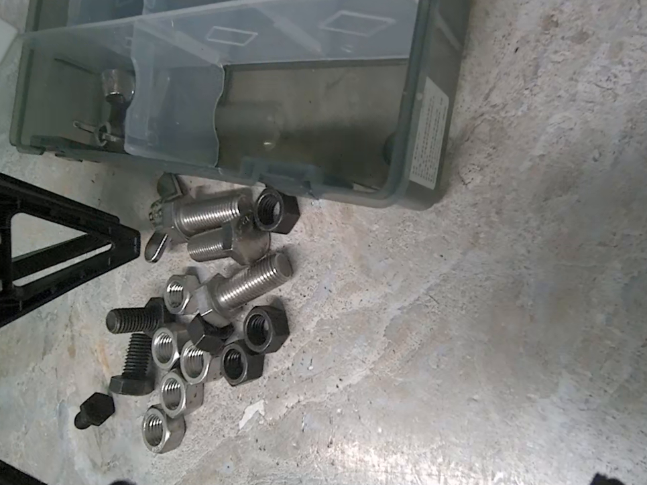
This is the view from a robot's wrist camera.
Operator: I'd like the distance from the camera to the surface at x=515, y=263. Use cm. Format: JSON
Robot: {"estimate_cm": 17.1}
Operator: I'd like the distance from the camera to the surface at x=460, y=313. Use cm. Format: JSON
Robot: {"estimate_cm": 18.3}
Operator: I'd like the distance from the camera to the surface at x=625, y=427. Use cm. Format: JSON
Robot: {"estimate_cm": 14.6}
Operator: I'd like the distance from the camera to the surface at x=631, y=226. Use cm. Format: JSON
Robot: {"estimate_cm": 14.9}
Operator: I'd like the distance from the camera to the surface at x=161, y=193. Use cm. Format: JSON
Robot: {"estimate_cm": 29.2}
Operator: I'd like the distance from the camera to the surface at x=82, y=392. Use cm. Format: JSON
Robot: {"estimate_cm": 34.2}
